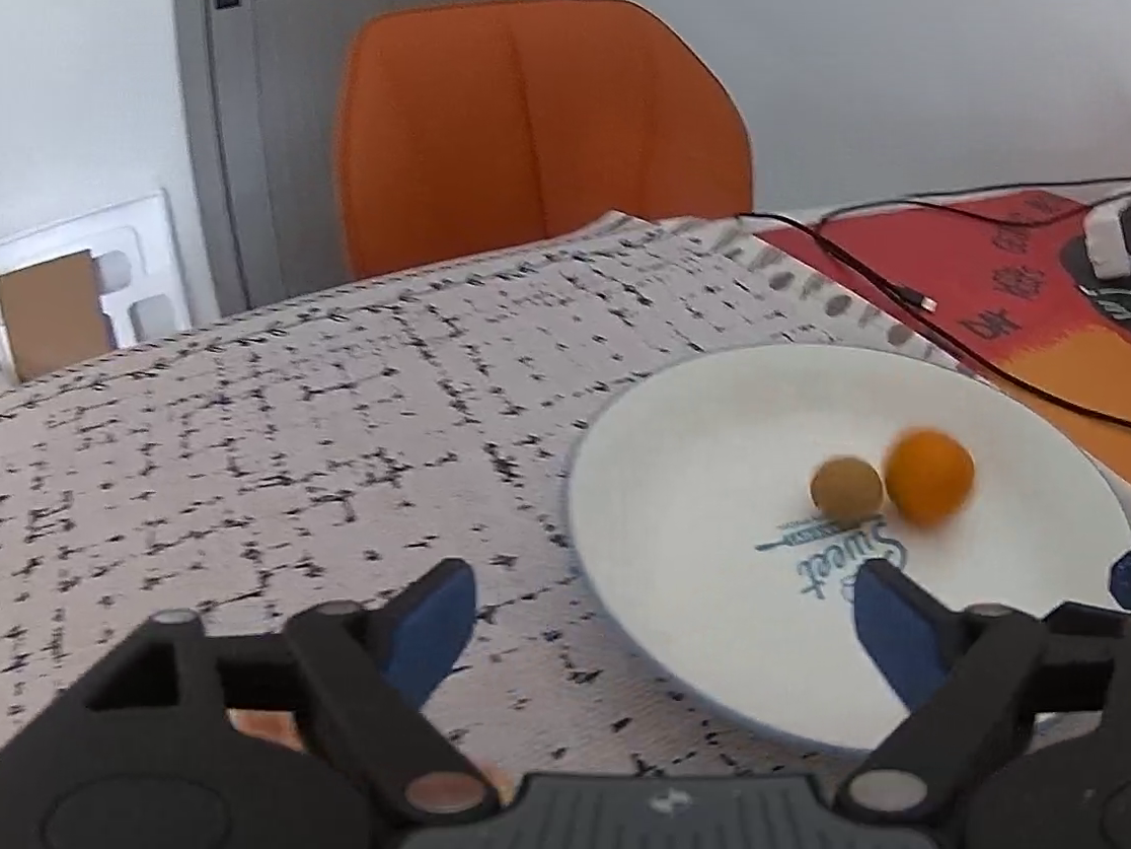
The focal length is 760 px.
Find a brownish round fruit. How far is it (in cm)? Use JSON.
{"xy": [847, 491], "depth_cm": 27.8}
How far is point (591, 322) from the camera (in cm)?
41.3
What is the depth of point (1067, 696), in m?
0.076
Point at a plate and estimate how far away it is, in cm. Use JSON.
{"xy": [701, 537], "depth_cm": 27.4}
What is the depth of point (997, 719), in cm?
6.8
